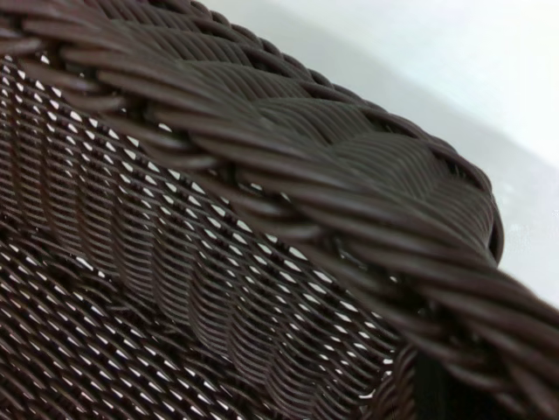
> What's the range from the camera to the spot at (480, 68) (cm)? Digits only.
29.8
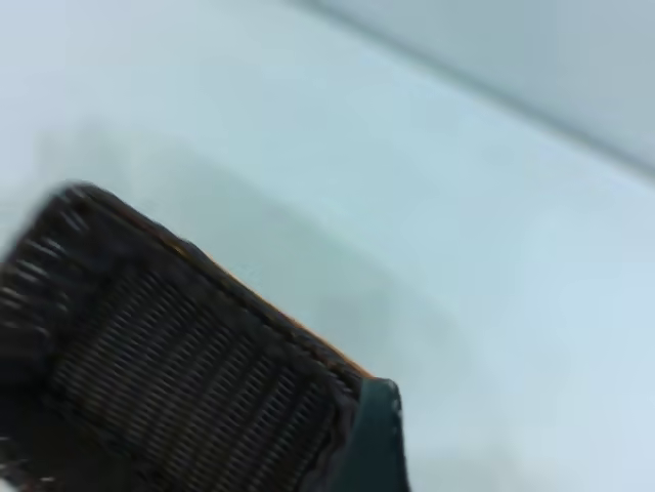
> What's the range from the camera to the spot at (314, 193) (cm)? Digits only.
63.5
